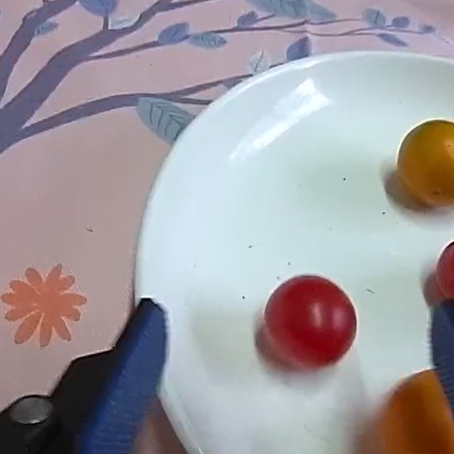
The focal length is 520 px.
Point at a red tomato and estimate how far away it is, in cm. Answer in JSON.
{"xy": [309, 320], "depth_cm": 14.9}
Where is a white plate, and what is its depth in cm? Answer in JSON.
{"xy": [305, 131], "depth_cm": 23.2}
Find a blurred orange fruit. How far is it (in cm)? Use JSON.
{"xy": [424, 435], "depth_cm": 12.4}
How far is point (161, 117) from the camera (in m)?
0.25
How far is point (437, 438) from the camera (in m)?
0.12
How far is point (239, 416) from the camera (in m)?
0.14
